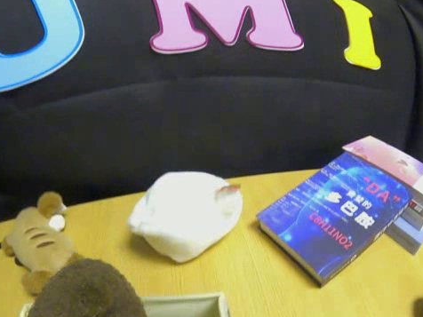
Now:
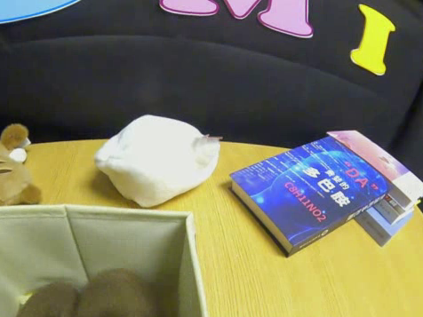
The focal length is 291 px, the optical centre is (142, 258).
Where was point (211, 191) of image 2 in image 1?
[242, 233]
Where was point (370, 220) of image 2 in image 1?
[398, 231]
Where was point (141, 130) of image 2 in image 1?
[165, 190]
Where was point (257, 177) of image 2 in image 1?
[282, 213]
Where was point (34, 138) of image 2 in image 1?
[68, 202]
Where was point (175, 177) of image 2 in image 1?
[204, 234]
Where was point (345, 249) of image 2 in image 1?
[377, 266]
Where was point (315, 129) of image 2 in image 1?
[331, 142]
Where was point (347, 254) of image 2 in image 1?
[379, 271]
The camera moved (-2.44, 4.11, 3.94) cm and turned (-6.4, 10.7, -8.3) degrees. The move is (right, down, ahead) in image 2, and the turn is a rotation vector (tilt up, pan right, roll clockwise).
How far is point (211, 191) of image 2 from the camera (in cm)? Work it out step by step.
Same point in image 1: (242, 233)
Lens distortion: too large to triangulate
Estimated depth ≈ 47.0 cm
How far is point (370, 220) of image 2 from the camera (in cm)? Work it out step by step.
Same point in image 1: (398, 231)
Lens distortion: too large to triangulate
Estimated depth ≈ 41.7 cm
